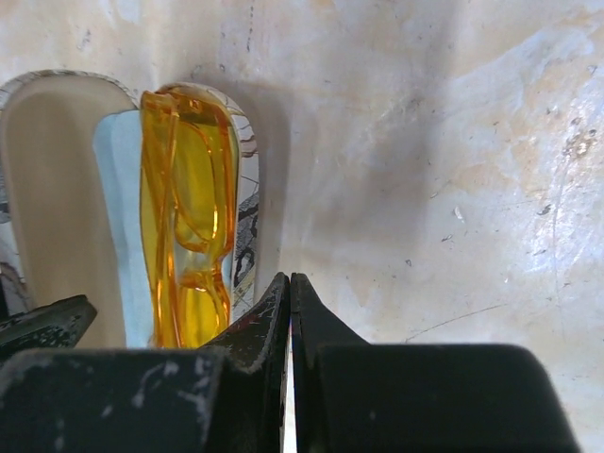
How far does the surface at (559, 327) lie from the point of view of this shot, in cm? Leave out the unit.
13.5
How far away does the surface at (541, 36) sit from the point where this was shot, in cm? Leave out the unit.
10.9
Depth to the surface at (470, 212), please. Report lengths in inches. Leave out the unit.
5.2
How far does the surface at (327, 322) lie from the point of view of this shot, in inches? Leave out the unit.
3.7
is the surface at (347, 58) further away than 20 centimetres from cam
no
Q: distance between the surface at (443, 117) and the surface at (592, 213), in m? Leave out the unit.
0.057
